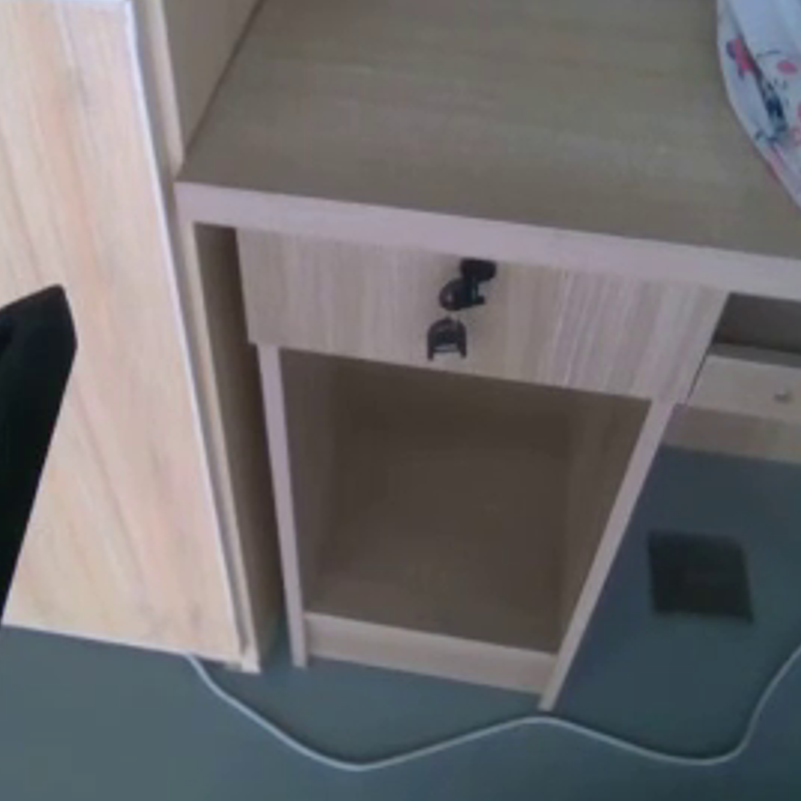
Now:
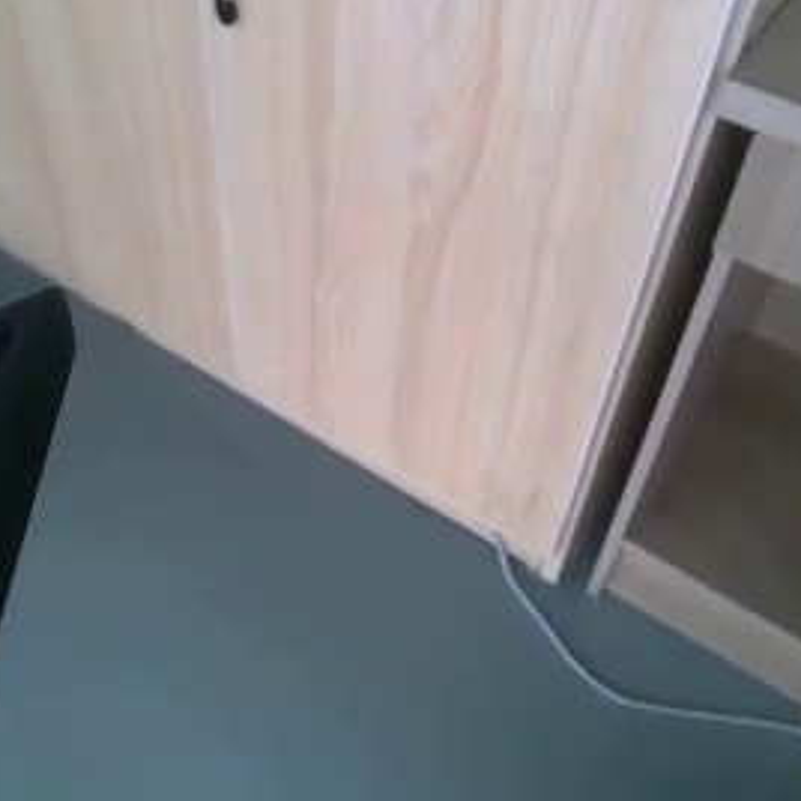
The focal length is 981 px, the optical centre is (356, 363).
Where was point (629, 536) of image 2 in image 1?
[309, 608]
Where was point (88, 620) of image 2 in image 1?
out of view
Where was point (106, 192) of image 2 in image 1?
out of view
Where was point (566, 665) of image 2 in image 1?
[293, 755]
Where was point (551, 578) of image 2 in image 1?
[253, 668]
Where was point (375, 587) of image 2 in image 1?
[68, 759]
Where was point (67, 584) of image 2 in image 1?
out of view
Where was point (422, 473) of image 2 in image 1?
[75, 622]
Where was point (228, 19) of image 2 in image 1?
out of view
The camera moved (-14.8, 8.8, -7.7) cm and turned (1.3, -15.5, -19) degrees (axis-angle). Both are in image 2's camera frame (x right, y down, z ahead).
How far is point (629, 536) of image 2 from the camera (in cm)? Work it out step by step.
Match in image 1: (309, 608)
Lens distortion: small
Corrected for the turn = (309, 608) rotated by (-1.3, 15.5, 19) degrees = (490, 650)
Disparity in x = 490 - 629 = -139 px
Pixels from centre = 490 - 356 = 134 px
Depth = (focal length * move right - pixels from centre * move ahead) / disparity = (981 * (-14.8) - 134 * (-7.7)) / (-139) = (-14518.8 - (-1031.8)) / (-139) = -13487 / (-139) = 97.0 cm
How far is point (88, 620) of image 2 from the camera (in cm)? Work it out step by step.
Match in image 1: out of view, so can't triangulate
Depth by eye ~ 101.1 cm
